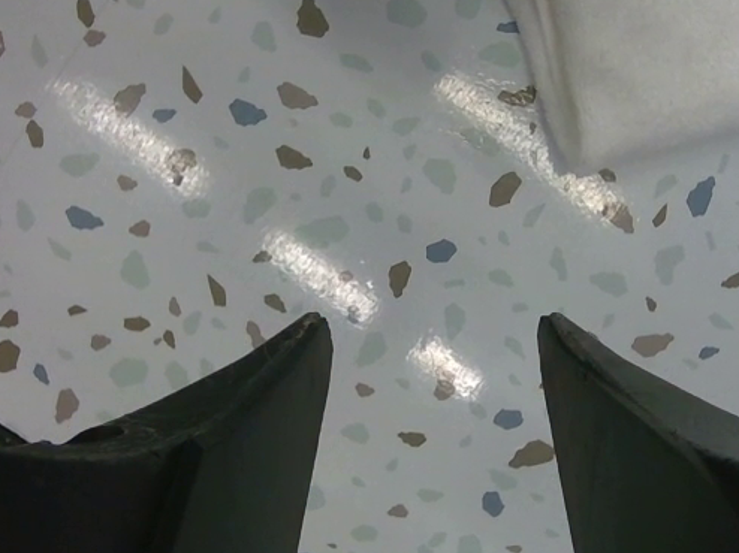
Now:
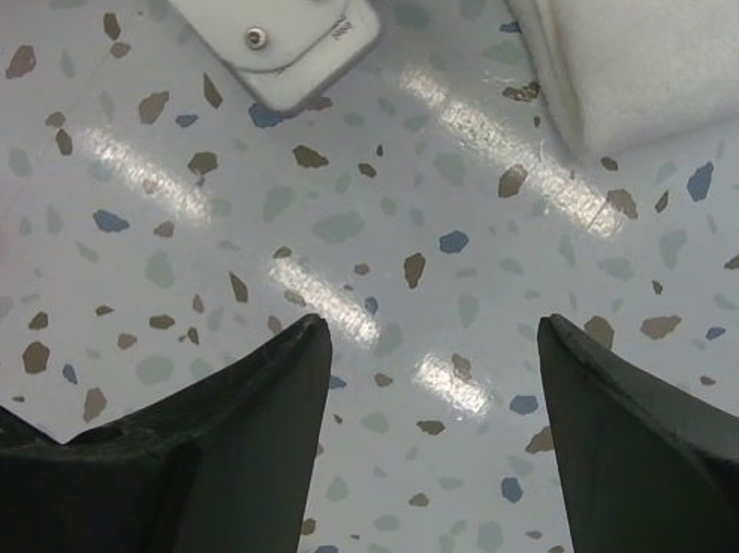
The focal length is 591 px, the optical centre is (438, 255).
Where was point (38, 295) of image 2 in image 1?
[8, 292]
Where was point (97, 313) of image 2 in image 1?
[70, 312]
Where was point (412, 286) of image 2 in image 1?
[396, 295]
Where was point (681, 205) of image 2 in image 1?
[679, 220]
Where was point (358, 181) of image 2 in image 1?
[343, 185]
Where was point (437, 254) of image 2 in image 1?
[424, 263]
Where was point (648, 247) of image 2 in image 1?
[643, 262]
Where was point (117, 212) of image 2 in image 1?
[90, 209]
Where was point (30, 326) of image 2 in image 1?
[0, 324]
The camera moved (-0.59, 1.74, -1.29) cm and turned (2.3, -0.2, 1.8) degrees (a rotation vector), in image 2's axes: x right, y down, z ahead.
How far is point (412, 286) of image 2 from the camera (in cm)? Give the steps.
In image 1: (396, 295)
Lens distortion: small
With the camera's turn undone = (396, 295) rotated by (-2.3, 0.2, -1.8) degrees = (400, 320)
Disparity in y = 320 - 286 = 34 px
Pixels from centre = 320 - 255 = 65 px
Depth = (focal length × move down - pixels from centre × move ahead) / disparity = (591 × 1.74 - 65 × (-1.29)) / 34 = (1028.34 - (-83.85)) / 34 = 1112.19 / 34 = 32.7 cm
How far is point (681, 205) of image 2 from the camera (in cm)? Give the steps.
In image 1: (679, 220)
Lens distortion: small
With the camera's turn undone = (679, 220) rotated by (-2.3, 0.2, -1.8) degrees = (680, 236)
Disparity in y = 236 - 205 = 31 px
Pixels from centre = 236 - 255 = -19 px
Depth = (focal length × move down - pixels from centre × move ahead) / disparity = (591 × 1.74 - (-19) × (-1.29)) / 31 = (1028.34 - 24.51) / 31 = 1003.83 / 31 = 32.4 cm
